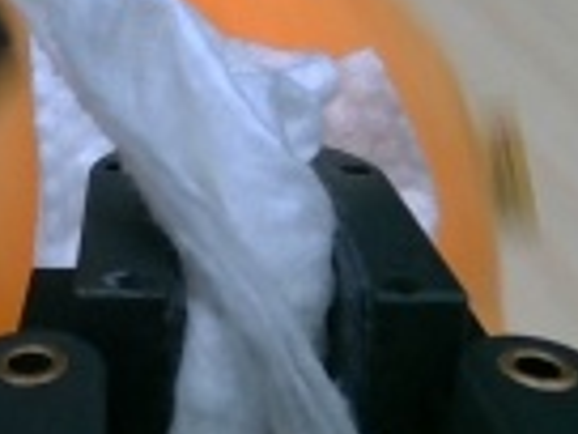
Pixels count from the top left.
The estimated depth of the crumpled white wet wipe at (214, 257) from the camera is 3.2 in.
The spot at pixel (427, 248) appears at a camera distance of 3.2 in.
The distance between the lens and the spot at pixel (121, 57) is 3.5 in.
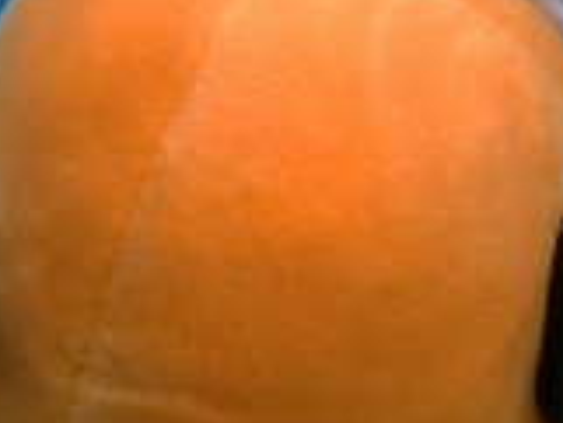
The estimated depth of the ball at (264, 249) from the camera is 2.9 in.
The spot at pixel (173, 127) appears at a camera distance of 2.9 in.
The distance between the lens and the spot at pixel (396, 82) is 3.1 in.
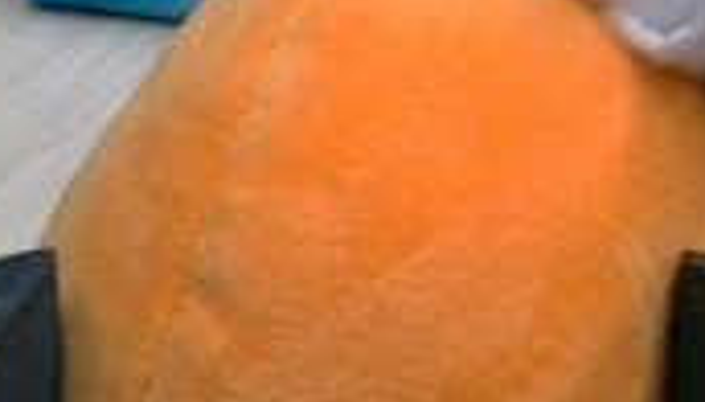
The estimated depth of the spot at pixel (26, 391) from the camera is 3.1 in.
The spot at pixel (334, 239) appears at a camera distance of 3.1 in.
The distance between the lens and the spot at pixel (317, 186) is 3.2 in.
